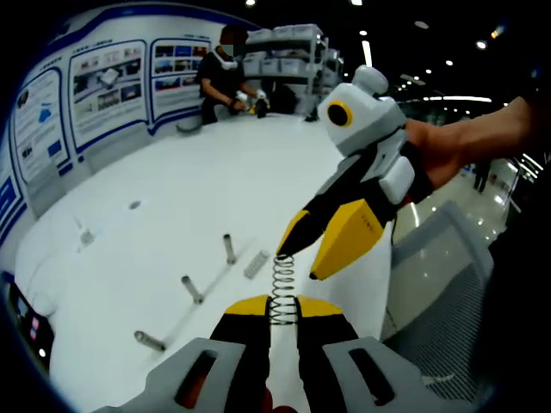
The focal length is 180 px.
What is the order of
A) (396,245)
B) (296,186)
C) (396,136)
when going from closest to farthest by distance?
(396,136) → (396,245) → (296,186)

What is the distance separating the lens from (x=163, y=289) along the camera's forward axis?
222mm

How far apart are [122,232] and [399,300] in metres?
0.576

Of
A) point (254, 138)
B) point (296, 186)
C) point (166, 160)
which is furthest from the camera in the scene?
point (254, 138)

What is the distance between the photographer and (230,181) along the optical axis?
48.8 cm

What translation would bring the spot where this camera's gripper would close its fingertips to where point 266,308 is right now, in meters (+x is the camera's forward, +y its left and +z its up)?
(-0.027, 0.010, 0.006)

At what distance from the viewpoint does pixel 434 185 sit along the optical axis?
0.471 ft

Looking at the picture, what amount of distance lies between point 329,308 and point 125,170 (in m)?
0.846

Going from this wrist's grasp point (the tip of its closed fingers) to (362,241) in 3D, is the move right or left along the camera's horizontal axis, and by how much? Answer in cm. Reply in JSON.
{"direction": "right", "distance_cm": 4.9}

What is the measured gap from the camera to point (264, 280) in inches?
10.20

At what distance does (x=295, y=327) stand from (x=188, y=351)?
7.56 inches

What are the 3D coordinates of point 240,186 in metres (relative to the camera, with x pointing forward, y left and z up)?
(0.470, 0.099, 0.065)

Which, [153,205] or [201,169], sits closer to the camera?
[153,205]

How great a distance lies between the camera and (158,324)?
0.176m

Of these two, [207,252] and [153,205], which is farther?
[153,205]

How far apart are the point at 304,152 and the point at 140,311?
28.52 inches

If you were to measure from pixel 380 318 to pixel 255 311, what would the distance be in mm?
227

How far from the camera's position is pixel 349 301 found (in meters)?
0.232

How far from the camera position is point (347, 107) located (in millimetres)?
134

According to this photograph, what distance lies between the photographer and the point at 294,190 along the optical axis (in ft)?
1.530

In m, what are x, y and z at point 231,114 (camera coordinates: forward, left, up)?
(1.393, 0.411, 0.834)

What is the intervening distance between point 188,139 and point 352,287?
0.984 metres

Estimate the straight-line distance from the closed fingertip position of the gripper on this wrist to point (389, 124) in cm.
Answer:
15.9

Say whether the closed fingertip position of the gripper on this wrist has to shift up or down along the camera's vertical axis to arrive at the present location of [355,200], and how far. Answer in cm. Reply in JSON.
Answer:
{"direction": "up", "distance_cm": 6.5}

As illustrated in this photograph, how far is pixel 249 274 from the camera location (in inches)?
10.26

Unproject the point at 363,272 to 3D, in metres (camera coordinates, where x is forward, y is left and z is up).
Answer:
(0.273, -0.144, -0.104)

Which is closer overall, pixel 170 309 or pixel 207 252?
pixel 170 309
